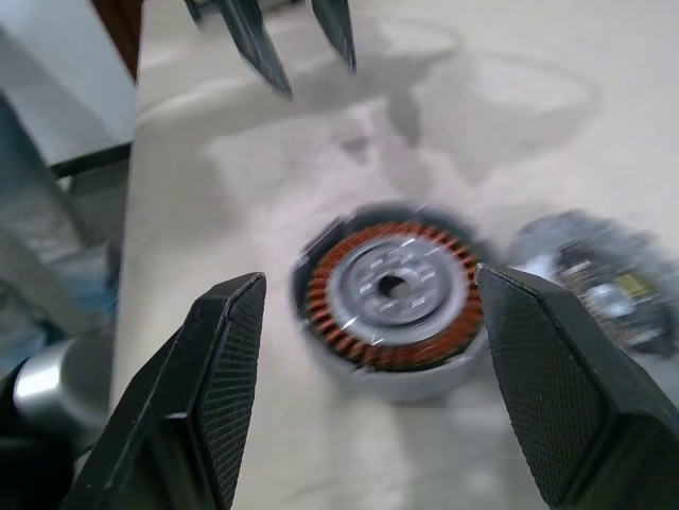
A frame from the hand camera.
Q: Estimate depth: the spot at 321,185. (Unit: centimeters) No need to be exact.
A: 26 cm
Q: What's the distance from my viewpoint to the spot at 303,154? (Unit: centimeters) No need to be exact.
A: 28 cm
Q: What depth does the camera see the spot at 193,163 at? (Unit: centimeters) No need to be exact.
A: 30 cm
